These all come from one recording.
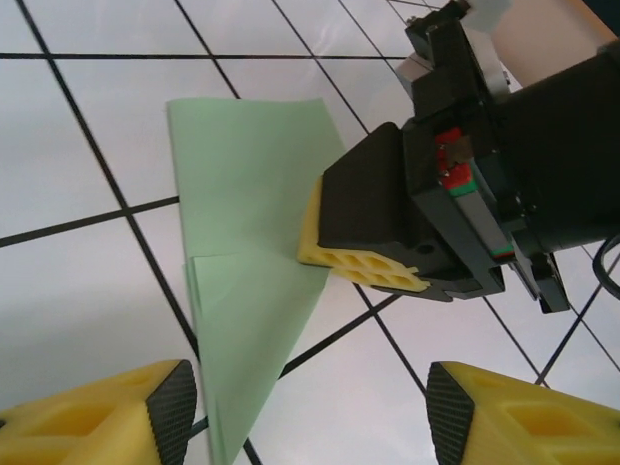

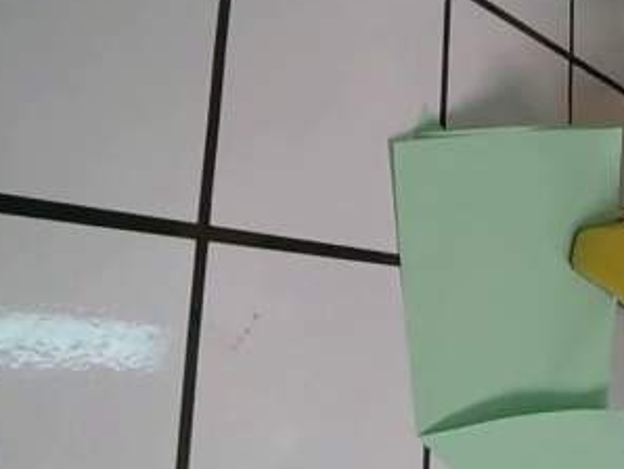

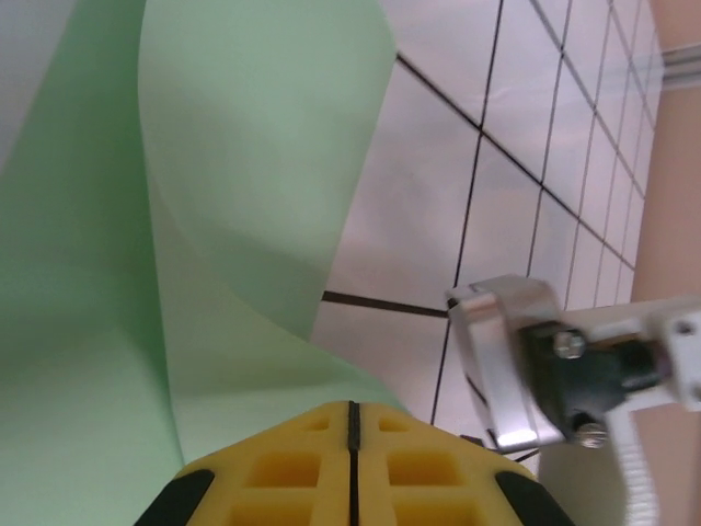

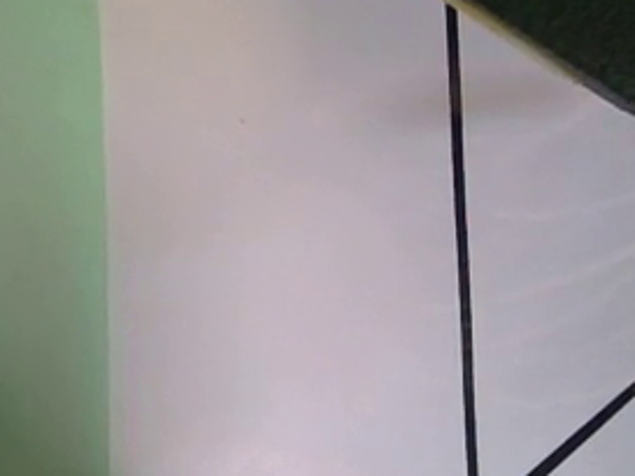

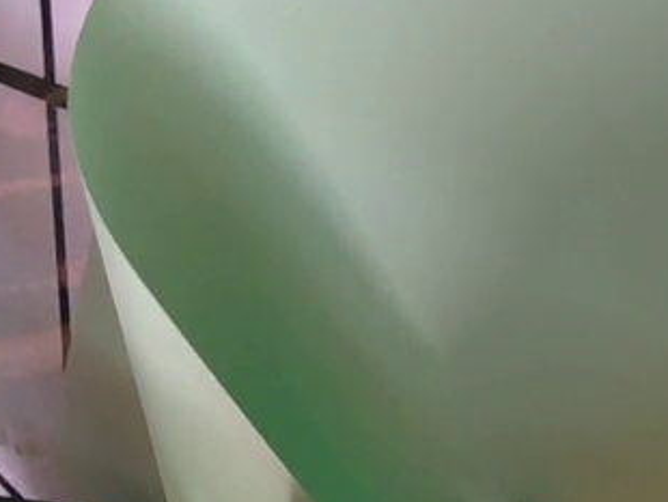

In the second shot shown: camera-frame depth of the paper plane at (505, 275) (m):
0.29
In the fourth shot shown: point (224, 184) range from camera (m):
0.11
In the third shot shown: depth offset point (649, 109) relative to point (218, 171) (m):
0.45
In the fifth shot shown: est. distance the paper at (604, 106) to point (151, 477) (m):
0.11
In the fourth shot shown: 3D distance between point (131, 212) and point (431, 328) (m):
0.07
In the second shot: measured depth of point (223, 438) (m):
0.21
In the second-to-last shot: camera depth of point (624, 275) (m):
0.23
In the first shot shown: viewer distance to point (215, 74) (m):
0.26
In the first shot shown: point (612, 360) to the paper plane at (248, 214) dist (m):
0.33
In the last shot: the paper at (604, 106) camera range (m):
0.07
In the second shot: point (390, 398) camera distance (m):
0.26
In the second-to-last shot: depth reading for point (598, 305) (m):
0.21
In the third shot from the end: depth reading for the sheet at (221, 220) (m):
0.12
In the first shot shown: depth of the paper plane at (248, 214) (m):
0.22
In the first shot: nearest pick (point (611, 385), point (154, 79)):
point (154, 79)
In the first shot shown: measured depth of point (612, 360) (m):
0.33
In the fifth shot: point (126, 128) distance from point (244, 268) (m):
0.03
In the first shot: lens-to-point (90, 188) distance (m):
0.18
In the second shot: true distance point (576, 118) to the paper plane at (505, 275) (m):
0.11
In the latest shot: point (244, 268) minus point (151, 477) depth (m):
-0.04
